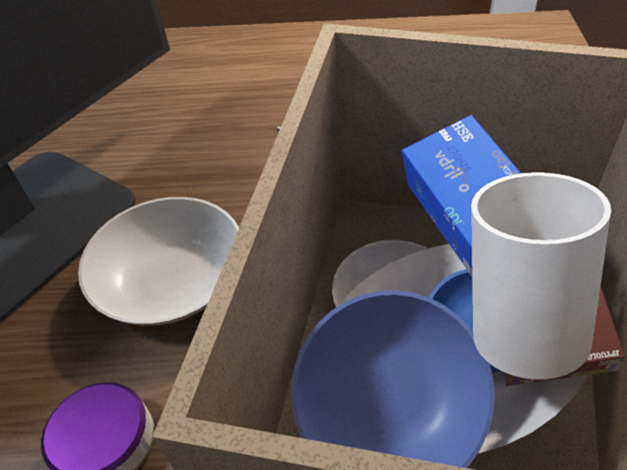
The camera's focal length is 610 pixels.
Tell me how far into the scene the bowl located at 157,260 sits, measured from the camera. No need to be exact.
67 centimeters
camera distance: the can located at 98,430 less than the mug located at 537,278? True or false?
False
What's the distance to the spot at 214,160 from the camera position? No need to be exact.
78 centimeters
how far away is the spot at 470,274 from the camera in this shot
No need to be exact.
48 centimeters
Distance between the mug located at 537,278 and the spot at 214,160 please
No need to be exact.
53 centimeters
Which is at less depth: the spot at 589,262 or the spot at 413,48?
The spot at 589,262
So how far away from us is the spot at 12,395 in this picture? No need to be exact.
58 centimeters
